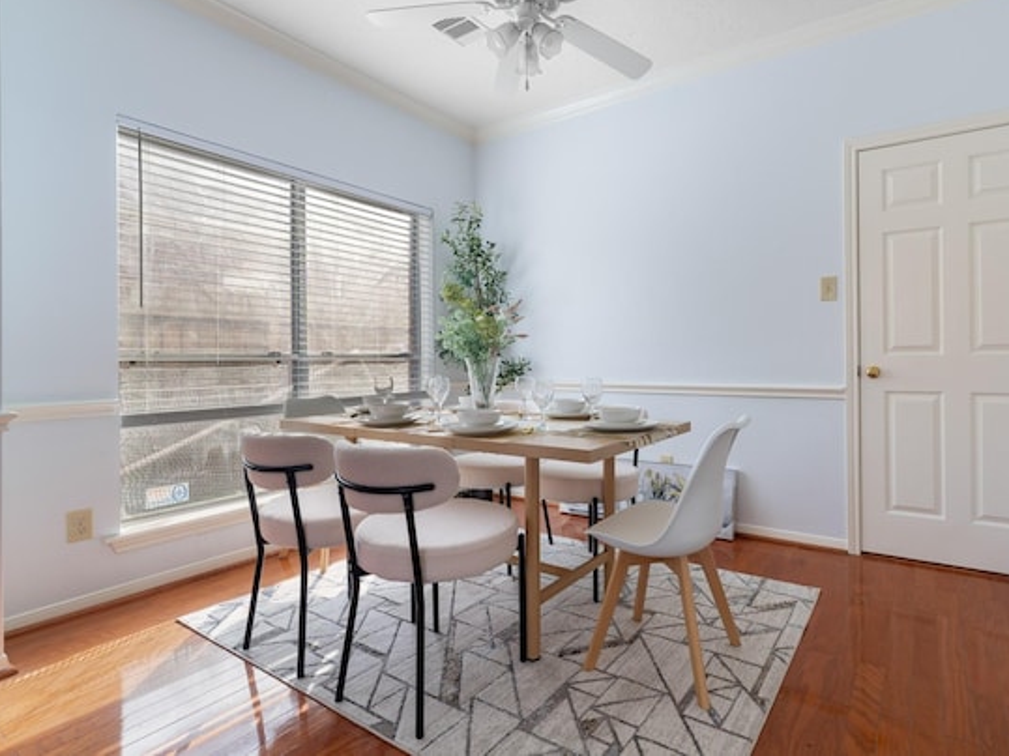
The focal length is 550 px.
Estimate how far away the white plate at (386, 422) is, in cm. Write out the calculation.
Edge pixels: (357, 421), (416, 422)
Actual size ≈ 22.1 cm
Size in the image = sqrt((416 - 357)^2 + (422 - 421)^2) = 59 px
Depth = focal length * actual size / size in the image = 550 * 22.1 / 59 = 206.0 cm
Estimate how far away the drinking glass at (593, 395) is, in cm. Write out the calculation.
Edge pixels: (591, 377), (591, 414)
Actual size ≈ 14.5 cm
Size in the image = 414 - 377 = 37 px
Depth = focal length * actual size / size in the image = 550 * 14.5 / 37 = 215.5 cm
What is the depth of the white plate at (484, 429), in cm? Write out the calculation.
Edge pixels: (444, 430), (517, 426)
Actual size ≈ 23.7 cm
Size in the image = sqrt((517 - 444)^2 + (430 - 426)^2) = 73 px
Depth = focal length * actual size / size in the image = 550 * 23.7 / 73 = 178.6 cm
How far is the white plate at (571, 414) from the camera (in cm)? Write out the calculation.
Edge pixels: (546, 414), (590, 415)
Actual size ≈ 17.8 cm
Size in the image = sqrt((590 - 546)^2 + (415 - 414)^2) = 44 px
Depth = focal length * actual size / size in the image = 550 * 17.8 / 44 = 222.5 cm
